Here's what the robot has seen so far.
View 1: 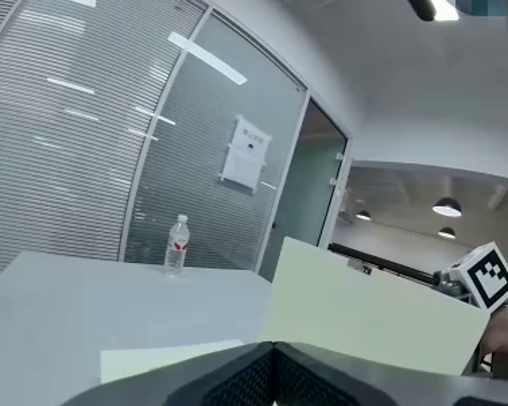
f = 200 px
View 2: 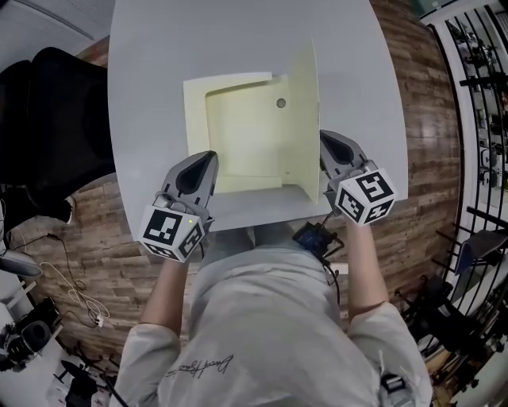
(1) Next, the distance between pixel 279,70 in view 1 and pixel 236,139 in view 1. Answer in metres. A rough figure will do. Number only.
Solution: 0.8
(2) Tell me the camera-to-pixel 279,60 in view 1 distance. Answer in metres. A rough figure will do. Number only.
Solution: 1.6
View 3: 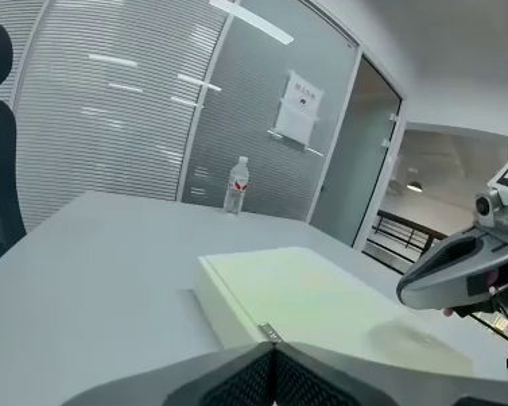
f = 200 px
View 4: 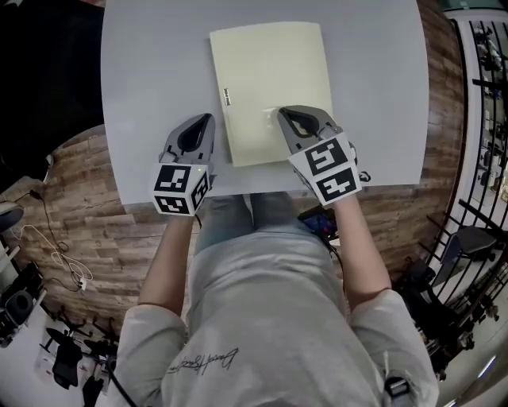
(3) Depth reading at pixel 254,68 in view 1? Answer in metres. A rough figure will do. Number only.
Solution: 1.5
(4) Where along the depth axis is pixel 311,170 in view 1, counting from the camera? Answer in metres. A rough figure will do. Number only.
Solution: 2.2
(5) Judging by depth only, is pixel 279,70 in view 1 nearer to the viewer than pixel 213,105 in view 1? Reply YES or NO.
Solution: NO
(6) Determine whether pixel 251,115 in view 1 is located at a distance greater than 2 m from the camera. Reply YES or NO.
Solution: NO
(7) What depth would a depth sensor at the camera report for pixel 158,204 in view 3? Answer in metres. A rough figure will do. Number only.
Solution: 0.7
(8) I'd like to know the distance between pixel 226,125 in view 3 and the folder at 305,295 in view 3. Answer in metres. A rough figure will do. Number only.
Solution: 1.2
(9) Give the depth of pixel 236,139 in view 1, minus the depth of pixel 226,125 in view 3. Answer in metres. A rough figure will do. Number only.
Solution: 0.2
